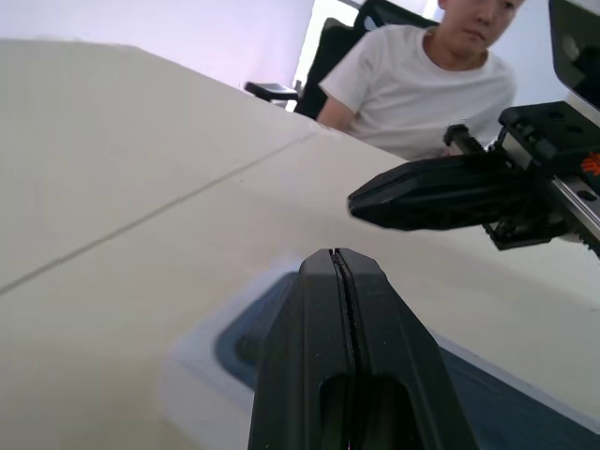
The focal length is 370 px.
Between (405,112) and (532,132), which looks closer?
(532,132)

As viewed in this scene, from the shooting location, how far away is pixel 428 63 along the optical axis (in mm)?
876

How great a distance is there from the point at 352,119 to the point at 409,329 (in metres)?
0.89

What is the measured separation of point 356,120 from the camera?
90.2cm

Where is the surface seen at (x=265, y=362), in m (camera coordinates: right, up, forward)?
(-0.006, -0.023, 0.063)

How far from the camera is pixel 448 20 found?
84.4 cm

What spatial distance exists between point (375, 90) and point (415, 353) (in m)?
0.91

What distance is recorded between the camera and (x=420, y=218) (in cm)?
16.4

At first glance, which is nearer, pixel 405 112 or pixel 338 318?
pixel 338 318

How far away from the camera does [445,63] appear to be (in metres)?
0.88

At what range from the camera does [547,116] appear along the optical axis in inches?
6.09

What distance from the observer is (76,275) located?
200 mm

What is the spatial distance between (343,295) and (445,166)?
117 mm

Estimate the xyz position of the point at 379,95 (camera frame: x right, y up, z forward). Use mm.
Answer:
(191, 317, 887)

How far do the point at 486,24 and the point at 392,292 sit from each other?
3.136 feet

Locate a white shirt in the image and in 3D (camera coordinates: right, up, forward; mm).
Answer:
(422,79), at (292, 353, 876)

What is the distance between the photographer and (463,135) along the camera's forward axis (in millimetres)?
191

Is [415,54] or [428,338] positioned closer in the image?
[428,338]
